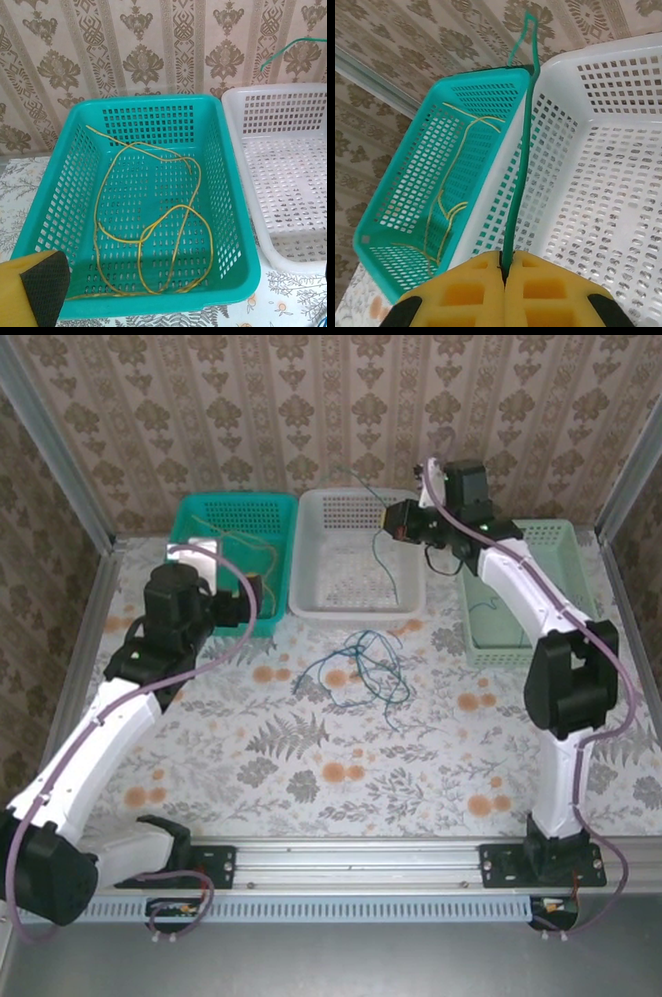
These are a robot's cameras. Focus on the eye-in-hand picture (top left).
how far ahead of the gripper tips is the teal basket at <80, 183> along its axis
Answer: 11.7 inches forward.
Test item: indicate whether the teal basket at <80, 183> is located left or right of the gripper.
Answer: The answer is left.
